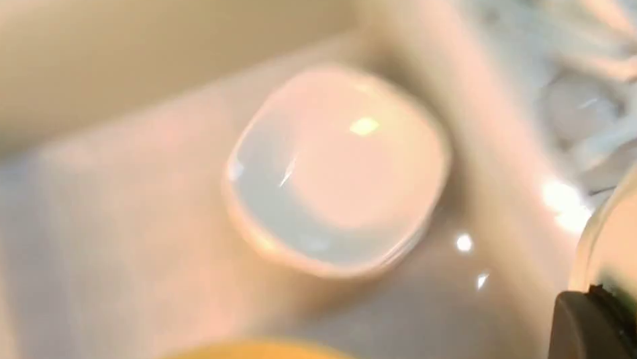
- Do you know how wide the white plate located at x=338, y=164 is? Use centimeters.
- 12.8 cm
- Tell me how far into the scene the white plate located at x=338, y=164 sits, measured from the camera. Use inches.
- 15.2 in
